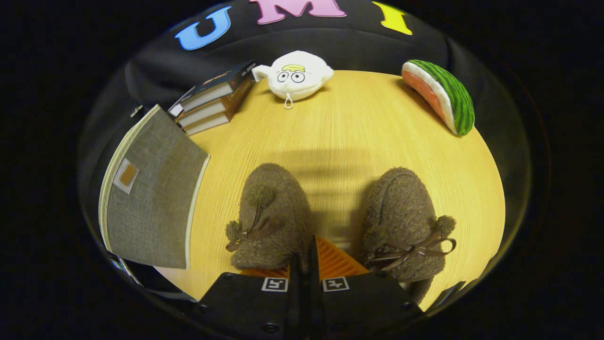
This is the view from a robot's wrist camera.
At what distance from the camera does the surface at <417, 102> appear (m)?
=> Approx. 0.273 meters.
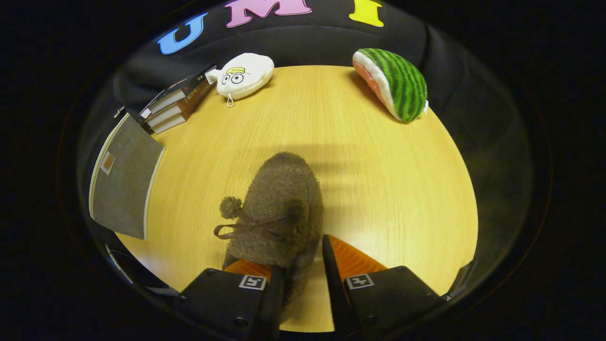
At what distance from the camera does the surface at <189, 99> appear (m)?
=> Approx. 0.292 meters.
